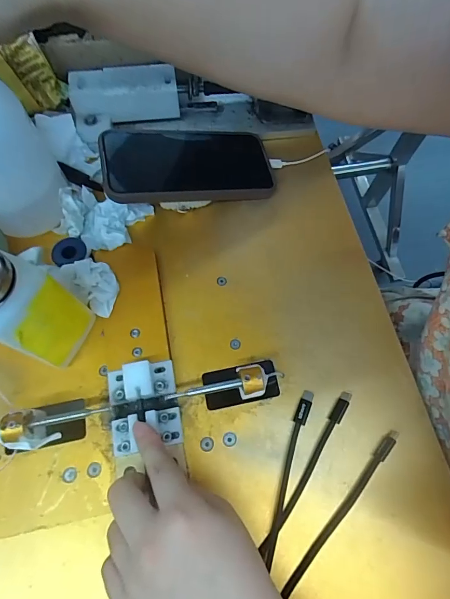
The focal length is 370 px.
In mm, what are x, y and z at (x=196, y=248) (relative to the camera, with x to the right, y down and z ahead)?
(-27, -49, 346)

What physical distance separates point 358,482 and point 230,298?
0.176m

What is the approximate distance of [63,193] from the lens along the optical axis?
1.051ft

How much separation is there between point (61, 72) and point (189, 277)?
27.0cm

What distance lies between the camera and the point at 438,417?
30.1 centimetres

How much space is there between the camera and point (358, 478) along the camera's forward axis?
0.917 feet

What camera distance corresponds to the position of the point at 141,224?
352mm

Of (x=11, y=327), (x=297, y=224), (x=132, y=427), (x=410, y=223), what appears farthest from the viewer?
(x=410, y=223)

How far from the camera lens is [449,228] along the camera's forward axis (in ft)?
0.995

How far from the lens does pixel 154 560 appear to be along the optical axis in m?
0.200

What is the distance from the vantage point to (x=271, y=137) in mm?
392

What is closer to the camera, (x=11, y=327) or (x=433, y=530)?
(x=11, y=327)

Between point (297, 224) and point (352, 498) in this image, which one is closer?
point (352, 498)

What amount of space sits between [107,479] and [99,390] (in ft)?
0.215

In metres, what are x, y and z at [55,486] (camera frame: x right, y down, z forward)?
(-0.124, 0.137, 0.280)

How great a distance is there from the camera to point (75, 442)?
290mm

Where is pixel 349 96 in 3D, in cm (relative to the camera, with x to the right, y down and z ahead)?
(9.2, -15.0, 26.1)

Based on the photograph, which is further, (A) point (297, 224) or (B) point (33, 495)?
(A) point (297, 224)

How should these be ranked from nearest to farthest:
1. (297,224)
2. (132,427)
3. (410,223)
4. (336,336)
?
(132,427), (336,336), (297,224), (410,223)

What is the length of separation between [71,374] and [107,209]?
0.493ft

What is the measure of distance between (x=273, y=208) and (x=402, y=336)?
201mm

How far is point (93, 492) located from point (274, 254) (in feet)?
0.795

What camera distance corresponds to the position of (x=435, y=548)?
0.869ft
